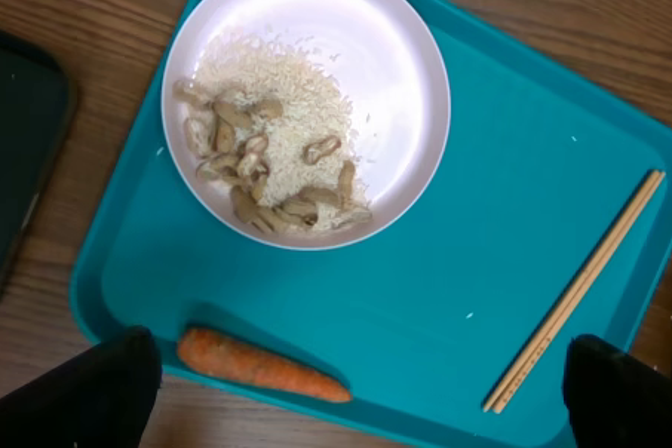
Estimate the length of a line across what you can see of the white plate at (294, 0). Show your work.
Actual size: about 18.6 cm
Opposite edges: (162, 103), (448, 103)
Size in the image = 448 - 162 = 286 px
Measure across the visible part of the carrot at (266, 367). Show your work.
Actual size: about 2.2 cm
Opposite edges: (259, 386), (272, 353)
Size in the image = sqrt((272 - 259)^2 + (386 - 353)^2) = 35 px
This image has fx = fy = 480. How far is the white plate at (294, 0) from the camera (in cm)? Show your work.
Distance from the camera = focal length * actual size / size in the image = 480 * 18.6 / 286 = 31.2 cm
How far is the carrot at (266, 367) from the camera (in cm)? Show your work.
Distance from the camera = focal length * actual size / size in the image = 480 * 2.2 / 35 = 30.2 cm
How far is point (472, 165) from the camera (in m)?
0.362
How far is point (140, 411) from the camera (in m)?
0.088
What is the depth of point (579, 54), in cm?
37.6
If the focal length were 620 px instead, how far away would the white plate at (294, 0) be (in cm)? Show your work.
Distance from the camera = focal length * actual size / size in the image = 620 * 18.6 / 286 = 40.3 cm
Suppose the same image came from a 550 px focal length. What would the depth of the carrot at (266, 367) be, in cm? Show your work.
Distance from the camera = focal length * actual size / size in the image = 550 * 2.2 / 35 = 34.6 cm
